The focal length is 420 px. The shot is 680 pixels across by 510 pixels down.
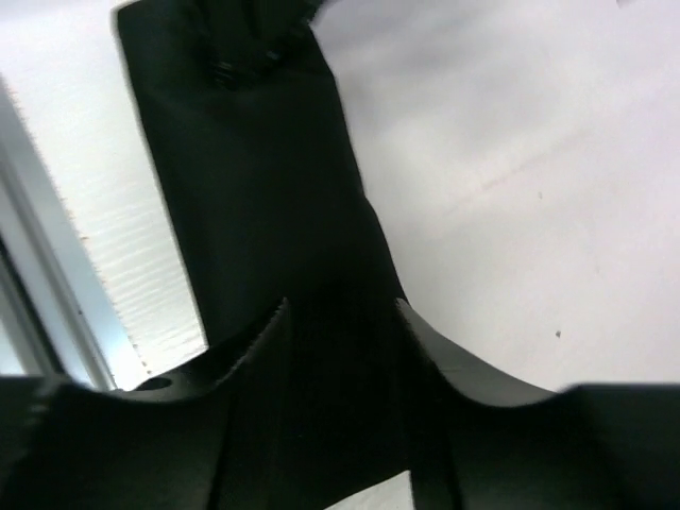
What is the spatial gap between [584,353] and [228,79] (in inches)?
9.34

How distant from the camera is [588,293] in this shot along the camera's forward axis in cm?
24.3

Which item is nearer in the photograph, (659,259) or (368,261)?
(368,261)

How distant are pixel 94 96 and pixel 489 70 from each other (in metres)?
0.227

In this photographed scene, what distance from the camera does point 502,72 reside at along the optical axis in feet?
0.864

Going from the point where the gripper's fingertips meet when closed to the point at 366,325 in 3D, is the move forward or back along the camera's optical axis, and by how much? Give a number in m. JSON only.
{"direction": "forward", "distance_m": 0.060}

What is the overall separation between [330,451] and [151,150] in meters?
0.165

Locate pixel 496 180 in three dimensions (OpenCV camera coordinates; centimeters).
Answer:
(8.8, -4.5, 24.5)

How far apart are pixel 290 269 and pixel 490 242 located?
0.114m

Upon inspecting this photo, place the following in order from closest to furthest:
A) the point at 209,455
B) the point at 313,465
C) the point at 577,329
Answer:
the point at 209,455 → the point at 313,465 → the point at 577,329

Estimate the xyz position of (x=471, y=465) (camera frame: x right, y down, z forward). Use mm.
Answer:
(19, 32, 64)

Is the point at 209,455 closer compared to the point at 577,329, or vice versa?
the point at 209,455

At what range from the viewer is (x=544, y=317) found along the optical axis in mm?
234

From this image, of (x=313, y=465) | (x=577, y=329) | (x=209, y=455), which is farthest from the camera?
(x=577, y=329)

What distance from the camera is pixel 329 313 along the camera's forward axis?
0.207m

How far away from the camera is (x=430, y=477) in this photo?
92 mm

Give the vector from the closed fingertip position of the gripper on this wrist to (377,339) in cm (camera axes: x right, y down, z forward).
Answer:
(1.7, 2.4, 6.0)

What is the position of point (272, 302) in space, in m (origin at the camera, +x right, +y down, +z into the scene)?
(-0.034, 0.021, 0.198)

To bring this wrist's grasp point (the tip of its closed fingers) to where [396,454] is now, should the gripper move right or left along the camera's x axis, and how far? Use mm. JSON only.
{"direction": "right", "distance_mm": 26}

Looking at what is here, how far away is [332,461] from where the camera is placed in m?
0.196

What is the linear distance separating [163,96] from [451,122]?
0.514 ft

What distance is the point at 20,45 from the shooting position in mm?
215

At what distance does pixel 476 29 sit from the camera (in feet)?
0.873

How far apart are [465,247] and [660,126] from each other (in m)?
0.172

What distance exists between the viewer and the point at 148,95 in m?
0.199

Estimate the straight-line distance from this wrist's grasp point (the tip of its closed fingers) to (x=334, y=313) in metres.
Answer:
0.059

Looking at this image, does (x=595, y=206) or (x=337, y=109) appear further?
(x=595, y=206)
